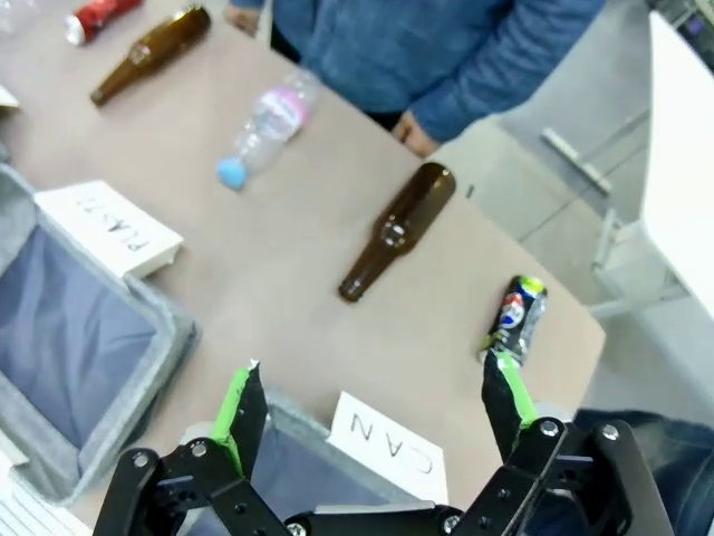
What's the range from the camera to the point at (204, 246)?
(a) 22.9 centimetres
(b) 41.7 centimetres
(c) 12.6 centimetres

b

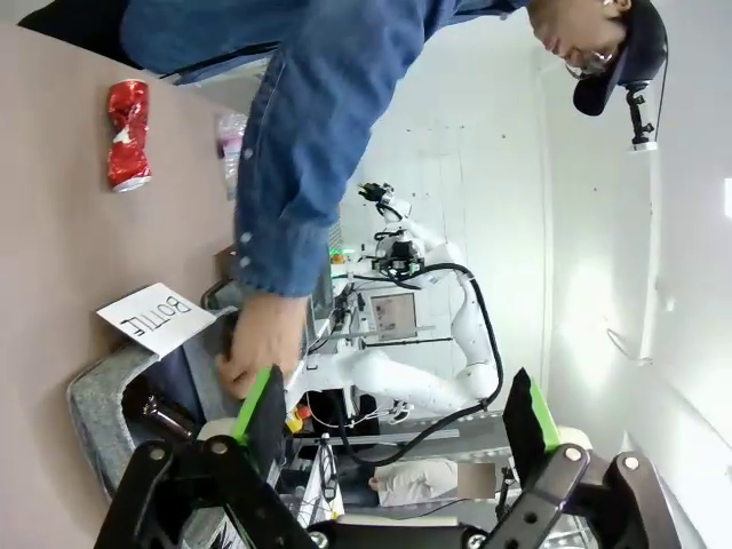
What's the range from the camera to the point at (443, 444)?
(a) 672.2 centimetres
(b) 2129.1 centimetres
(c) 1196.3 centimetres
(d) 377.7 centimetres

d

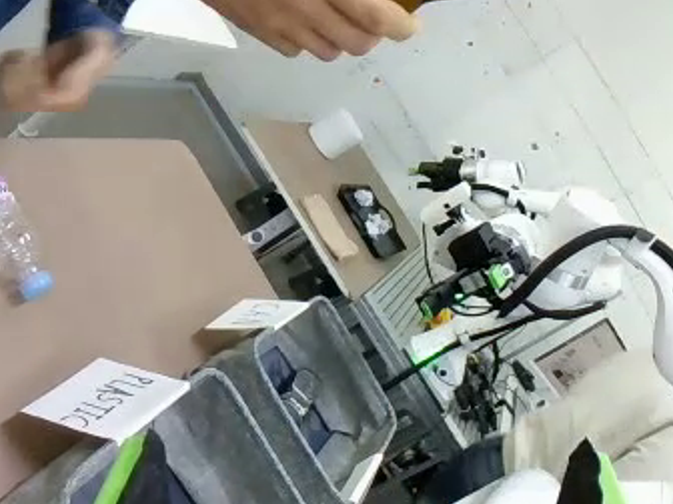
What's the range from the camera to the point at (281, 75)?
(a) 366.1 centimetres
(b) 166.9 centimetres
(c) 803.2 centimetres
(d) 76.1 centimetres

a

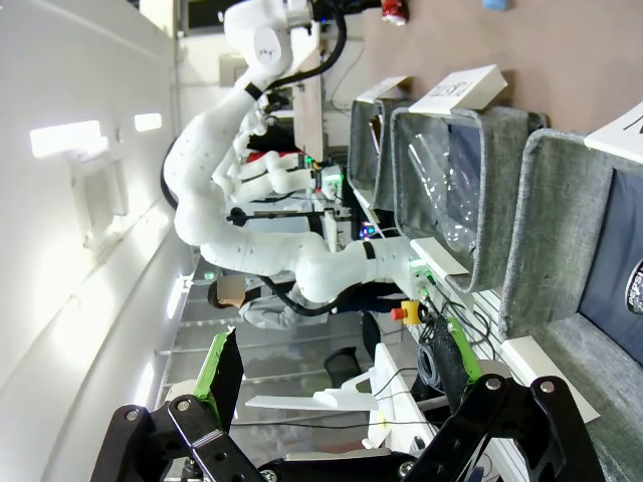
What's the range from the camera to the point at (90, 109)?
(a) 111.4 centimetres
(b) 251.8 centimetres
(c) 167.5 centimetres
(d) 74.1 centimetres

b

